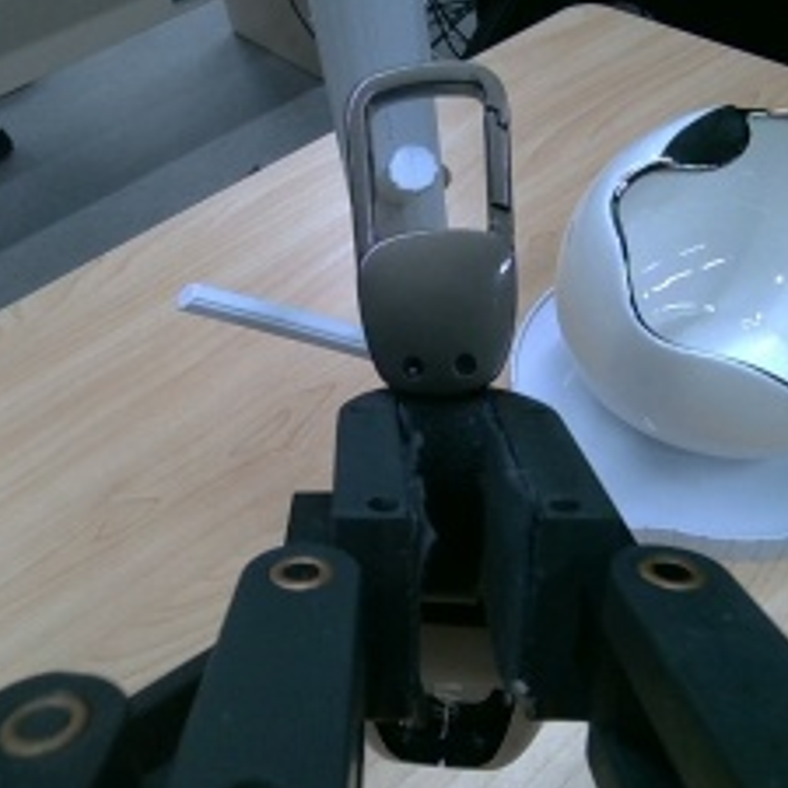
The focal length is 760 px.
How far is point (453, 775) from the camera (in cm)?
25.5
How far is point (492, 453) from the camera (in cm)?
9.7
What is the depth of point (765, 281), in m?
0.323
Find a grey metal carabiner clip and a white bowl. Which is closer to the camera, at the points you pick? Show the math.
Grey metal carabiner clip: at (439, 278), depth ≈ 10.1 cm
White bowl: at (754, 278), depth ≈ 32.5 cm
Comparison: 10.1 < 32.5
Closer to the camera: grey metal carabiner clip
